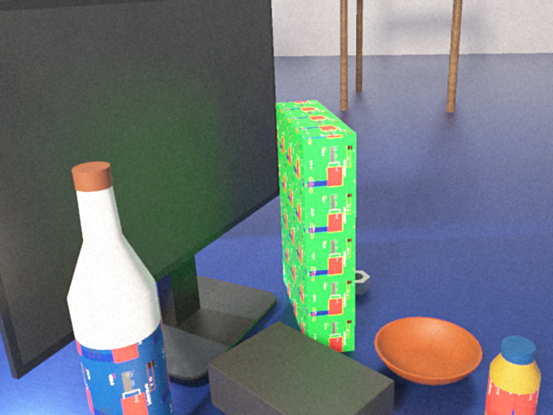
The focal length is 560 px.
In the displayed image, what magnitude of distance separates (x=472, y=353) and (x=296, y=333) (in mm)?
209

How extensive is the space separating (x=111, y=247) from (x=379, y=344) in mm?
361

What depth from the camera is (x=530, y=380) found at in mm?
531

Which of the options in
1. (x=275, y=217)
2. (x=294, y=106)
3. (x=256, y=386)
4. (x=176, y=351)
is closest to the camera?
(x=256, y=386)

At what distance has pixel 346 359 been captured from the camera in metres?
0.599

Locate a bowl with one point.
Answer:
(428, 350)

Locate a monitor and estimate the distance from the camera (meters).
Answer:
(161, 146), 0.657 meters

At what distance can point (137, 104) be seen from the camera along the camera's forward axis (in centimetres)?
61.2

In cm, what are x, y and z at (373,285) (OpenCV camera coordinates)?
(14.9, 12.0, 85.5)

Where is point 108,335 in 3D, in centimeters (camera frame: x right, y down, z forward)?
(-14.2, 10.9, 47.2)

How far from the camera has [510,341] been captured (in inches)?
21.47

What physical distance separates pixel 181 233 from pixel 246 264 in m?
0.243

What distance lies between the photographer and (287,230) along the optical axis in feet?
2.583

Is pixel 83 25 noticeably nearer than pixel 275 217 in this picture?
Yes

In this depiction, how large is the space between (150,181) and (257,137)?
0.254m

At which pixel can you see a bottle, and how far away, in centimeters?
(513,379), 53.3 centimeters

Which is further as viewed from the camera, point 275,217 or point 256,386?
point 275,217

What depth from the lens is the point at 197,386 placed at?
25.73 inches

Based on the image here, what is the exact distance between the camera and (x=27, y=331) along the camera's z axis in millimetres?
520

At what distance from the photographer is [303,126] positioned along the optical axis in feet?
2.098
